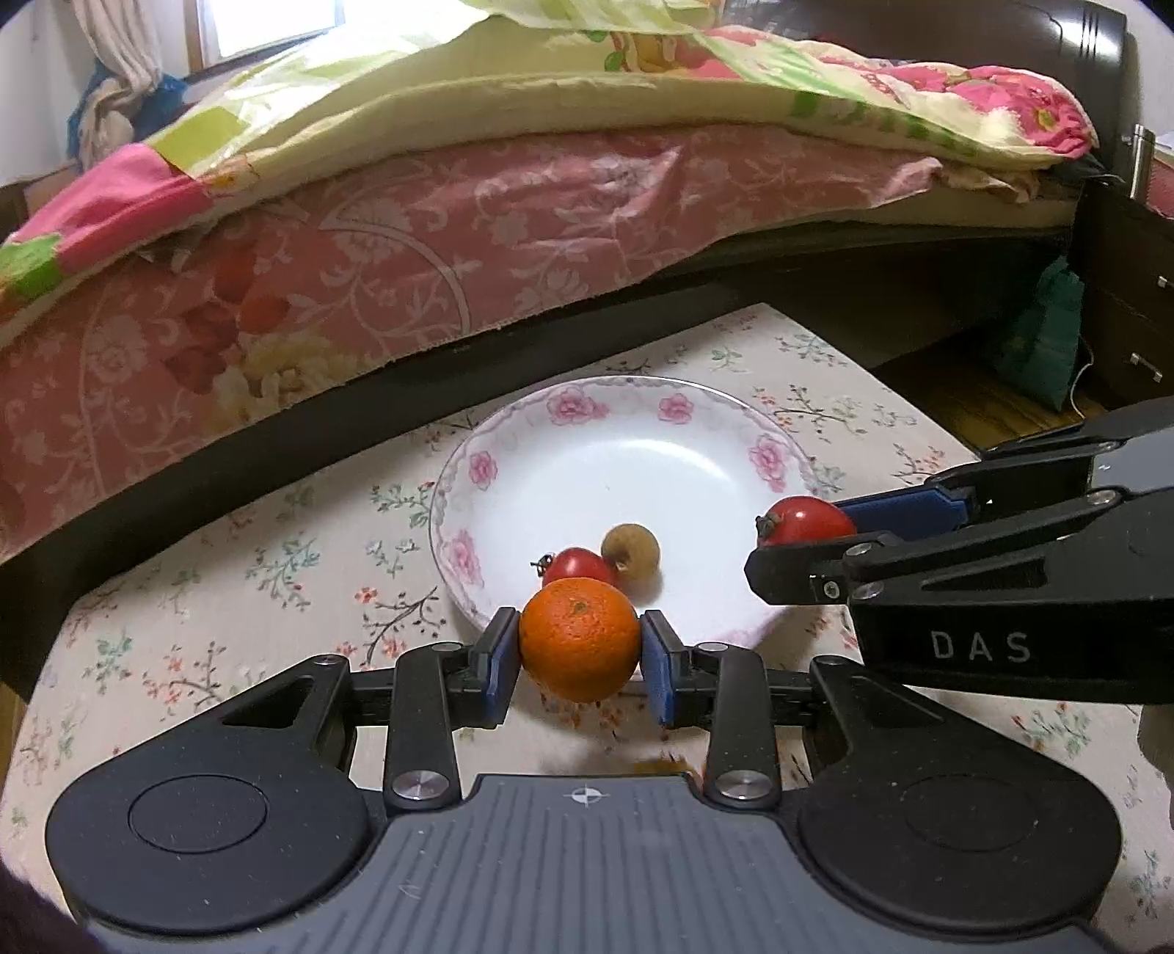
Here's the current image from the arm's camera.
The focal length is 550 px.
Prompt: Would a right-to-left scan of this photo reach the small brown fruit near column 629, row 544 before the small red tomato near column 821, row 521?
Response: no

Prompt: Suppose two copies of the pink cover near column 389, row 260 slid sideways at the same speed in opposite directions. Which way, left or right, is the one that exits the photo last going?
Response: right

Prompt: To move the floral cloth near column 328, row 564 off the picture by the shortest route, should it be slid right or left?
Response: left

